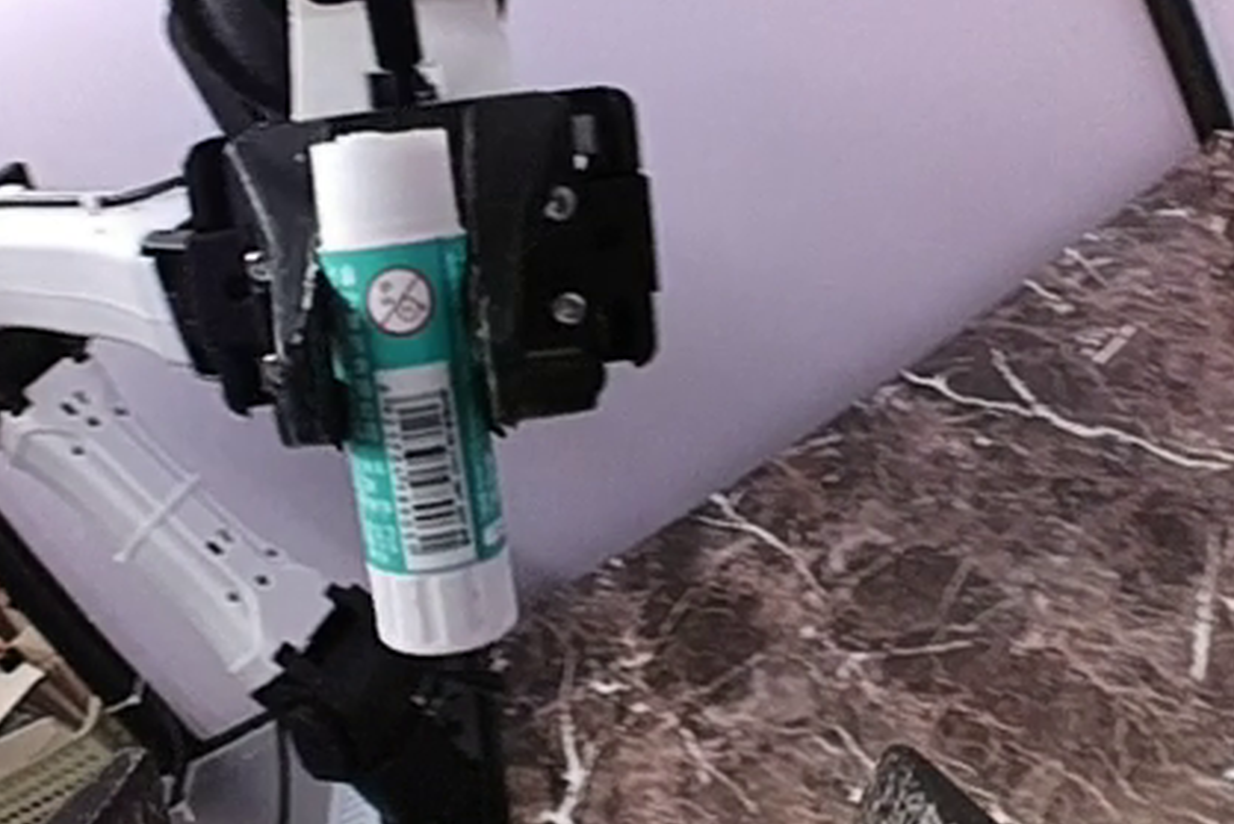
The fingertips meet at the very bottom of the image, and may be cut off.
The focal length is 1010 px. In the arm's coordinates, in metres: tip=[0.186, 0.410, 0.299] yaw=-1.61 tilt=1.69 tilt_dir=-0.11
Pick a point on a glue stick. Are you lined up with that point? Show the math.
Glue stick: at (423, 462)
Where the gripper would land if lowered straight down: below the image
Offset right in the image ≈ -0.007 m
Offset up in the image ≈ 0.062 m
Image right, in the arm's axes = (cos(yaw), sin(yaw)) = (cos(-1.61), sin(-1.61)) = (-0.039, -0.999)
Image up, in the arm's axes = (-sin(yaw), cos(yaw)) = (0.999, -0.039)
Move = offset right × image right + offset up × image up = -0.007 × (-0.039, -0.999) + 0.062 × (0.999, -0.039) = (0.062, 0.005) m
Target = tip + move = (0.186, 0.410) + (0.062, 0.005) = (0.248, 0.415) m
Distance to move = √(0.062² + 0.005²) = 0.062 m
Lined up (within 0.02 m)? 0.062 ≥ 0.02, so no
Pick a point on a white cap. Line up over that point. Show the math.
White cap: at (382, 187)
Where the gripper would land if lowered straight down: below the image
Offset right in the image ≈ 0.008 m
Offset up in the image ≈ 0.071 m
Image right, in the arm's axes = (cos(yaw), sin(yaw)) = (cos(-1.61), sin(-1.61)) = (-0.039, -0.999)
Image up, in the arm's axes = (-sin(yaw), cos(yaw)) = (0.999, -0.039)
Move = offset right × image right + offset up × image up = 0.008 × (-0.039, -0.999) + 0.071 × (0.999, -0.039) = (0.071, -0.011) m
Target = tip + move = (0.186, 0.410) + (0.071, -0.011) = (0.257, 0.399) m
Distance to move = √(0.071² + (-0.011)²) = 0.072 m
Lined up already (within 0.02 m)? 0.072 ≥ 0.02, so no
